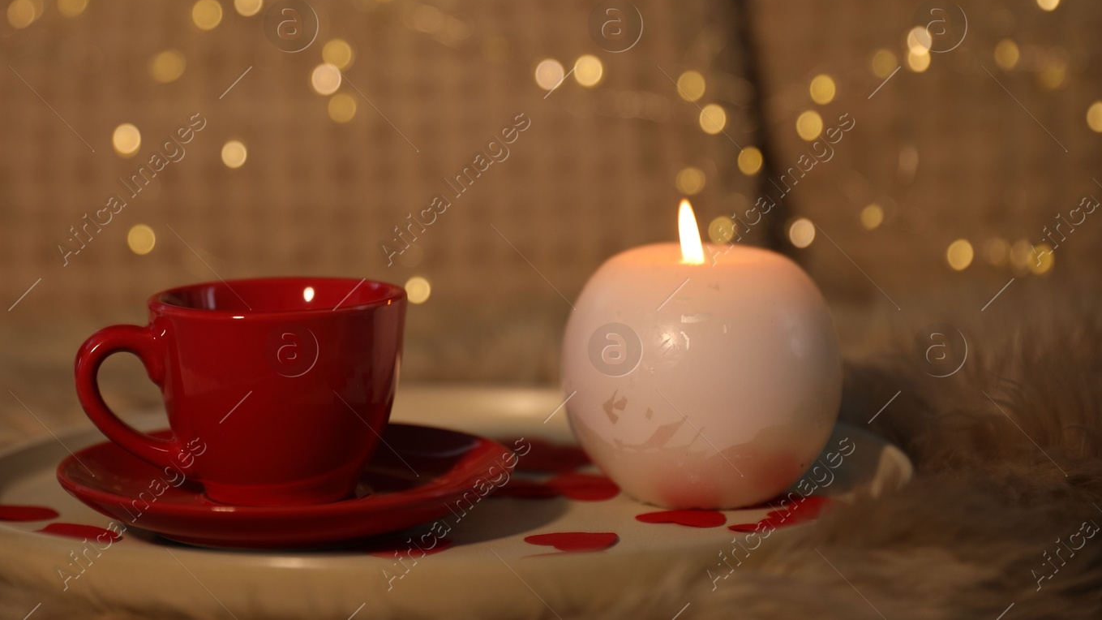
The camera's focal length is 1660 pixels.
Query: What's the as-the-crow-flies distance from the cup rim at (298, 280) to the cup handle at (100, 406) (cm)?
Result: roughly 7 cm
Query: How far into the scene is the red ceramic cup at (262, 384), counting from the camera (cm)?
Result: roughly 45 cm
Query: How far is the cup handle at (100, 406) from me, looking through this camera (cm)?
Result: roughly 47 cm
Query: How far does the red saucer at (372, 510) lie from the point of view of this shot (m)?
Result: roughly 0.42 m
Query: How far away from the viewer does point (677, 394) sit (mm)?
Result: roughly 474 mm
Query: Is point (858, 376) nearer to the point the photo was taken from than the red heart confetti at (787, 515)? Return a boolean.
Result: false
